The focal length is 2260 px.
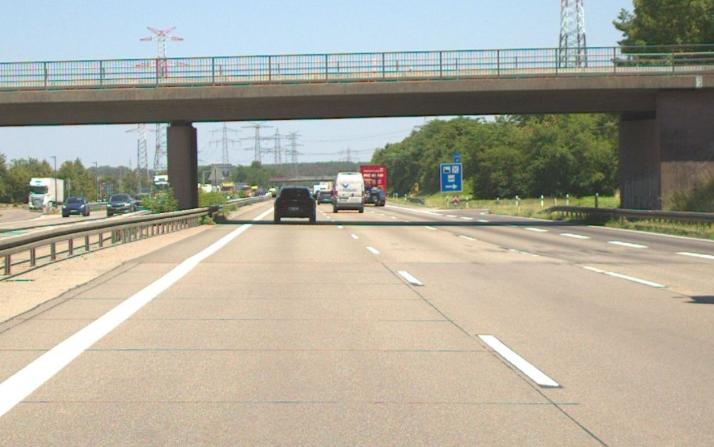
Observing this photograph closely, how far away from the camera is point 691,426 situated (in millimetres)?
14679

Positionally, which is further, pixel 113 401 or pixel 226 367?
pixel 226 367

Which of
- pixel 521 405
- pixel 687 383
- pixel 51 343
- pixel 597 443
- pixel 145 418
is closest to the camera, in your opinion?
pixel 597 443

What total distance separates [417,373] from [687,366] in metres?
2.64

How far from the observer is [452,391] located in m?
17.0

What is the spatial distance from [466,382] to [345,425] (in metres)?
3.42

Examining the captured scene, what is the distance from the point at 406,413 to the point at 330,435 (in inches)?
55.5

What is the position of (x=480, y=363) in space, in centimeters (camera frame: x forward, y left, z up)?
(1966, -107, -121)

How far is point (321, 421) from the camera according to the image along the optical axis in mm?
14524

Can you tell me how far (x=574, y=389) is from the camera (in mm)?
17235

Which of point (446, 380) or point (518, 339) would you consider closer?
point (446, 380)

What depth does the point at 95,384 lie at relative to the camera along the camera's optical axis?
56.8 feet

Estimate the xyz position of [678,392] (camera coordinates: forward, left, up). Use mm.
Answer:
(17147, -2436, -1270)

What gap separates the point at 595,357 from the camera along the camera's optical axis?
2052 centimetres

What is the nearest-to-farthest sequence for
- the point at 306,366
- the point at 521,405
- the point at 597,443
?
the point at 597,443 → the point at 521,405 → the point at 306,366

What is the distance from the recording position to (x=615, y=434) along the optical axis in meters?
14.2

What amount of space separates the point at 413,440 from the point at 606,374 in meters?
5.42

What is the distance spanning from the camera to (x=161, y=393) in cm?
1663

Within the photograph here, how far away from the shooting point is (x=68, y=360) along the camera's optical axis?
775 inches

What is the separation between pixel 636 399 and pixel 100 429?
14.2 feet

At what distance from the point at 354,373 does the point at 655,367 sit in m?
2.82

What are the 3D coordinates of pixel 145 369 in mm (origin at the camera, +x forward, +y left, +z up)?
(18801, 1766, -1209)
